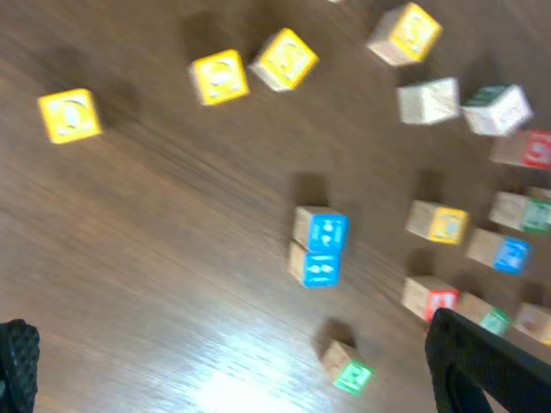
Your fingertips get to the wooden block near <216, 70> if you move the hand 0.3cm left, 4.4cm up and 19.8cm forward.
